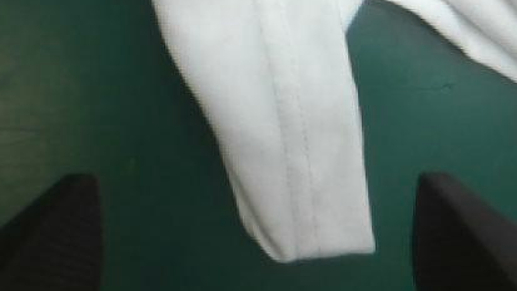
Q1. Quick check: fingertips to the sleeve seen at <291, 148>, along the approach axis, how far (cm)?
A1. 4.7 cm.

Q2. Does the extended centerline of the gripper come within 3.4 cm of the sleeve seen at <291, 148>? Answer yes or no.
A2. Yes.

